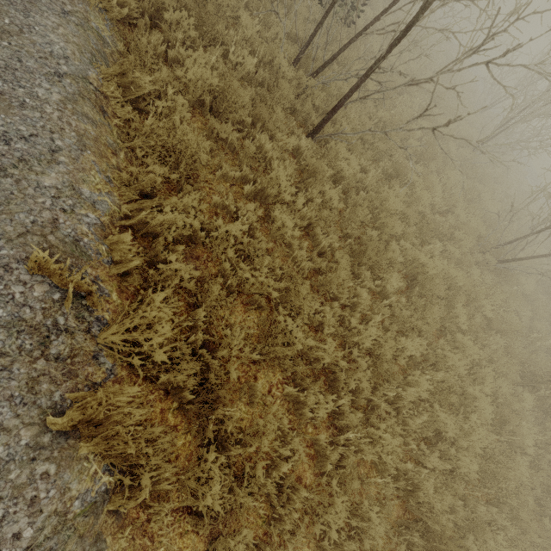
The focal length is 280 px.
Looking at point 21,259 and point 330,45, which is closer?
point 21,259

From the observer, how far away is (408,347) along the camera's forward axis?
180 inches

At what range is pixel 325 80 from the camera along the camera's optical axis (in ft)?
18.6

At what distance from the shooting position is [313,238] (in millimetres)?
4863

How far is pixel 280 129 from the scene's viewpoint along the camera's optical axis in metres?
4.97

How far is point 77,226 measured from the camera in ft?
8.07

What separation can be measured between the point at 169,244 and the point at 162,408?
1840mm

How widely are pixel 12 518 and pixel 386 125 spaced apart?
32.3 ft

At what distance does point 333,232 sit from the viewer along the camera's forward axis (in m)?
5.30

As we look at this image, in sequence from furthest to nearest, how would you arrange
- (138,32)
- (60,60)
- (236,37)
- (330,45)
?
1. (330,45)
2. (236,37)
3. (138,32)
4. (60,60)

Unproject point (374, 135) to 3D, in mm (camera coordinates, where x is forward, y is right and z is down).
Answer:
(7551, 2702, -3834)

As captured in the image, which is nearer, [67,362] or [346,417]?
[67,362]

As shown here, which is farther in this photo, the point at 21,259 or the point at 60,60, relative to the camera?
the point at 60,60

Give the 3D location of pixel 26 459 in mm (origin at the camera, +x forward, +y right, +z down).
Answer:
(1766, -1597, 1178)

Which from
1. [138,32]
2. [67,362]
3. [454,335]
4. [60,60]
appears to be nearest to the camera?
[67,362]

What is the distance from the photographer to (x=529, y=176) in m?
21.8

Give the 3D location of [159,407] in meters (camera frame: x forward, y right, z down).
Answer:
(2.70, -1.13, 1.29)

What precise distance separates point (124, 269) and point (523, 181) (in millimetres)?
26460

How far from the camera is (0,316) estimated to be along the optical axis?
6.32 ft

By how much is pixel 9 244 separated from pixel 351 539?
177 inches

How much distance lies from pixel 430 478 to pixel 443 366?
1961 millimetres

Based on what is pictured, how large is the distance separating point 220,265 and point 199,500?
246cm

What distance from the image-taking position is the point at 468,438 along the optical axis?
4.48 metres
